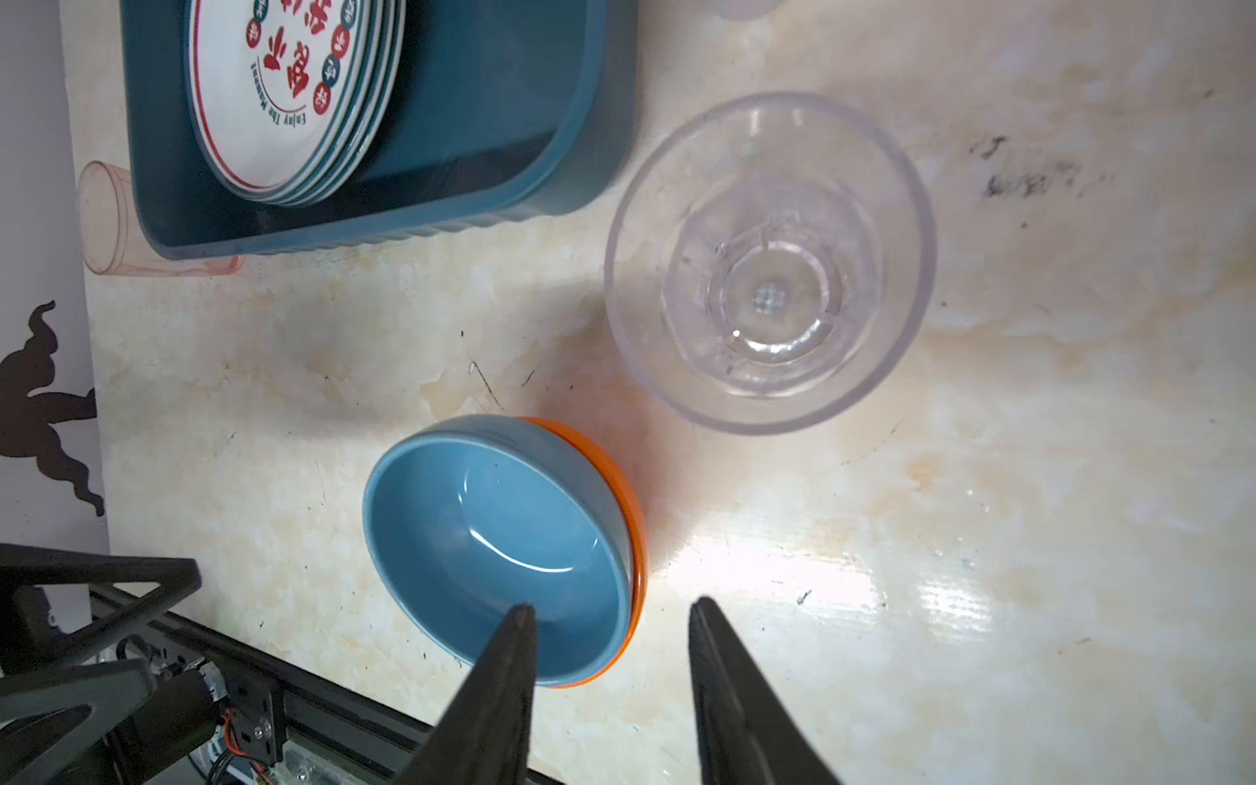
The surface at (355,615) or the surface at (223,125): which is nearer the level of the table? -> The surface at (355,615).
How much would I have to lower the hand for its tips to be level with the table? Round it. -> 5 in.
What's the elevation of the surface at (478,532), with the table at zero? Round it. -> 2 in.
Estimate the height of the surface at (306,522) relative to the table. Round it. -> 0 in.
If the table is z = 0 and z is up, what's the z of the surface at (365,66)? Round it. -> 2 in.
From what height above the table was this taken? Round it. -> 8 in.
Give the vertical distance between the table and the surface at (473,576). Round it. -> 2 in.
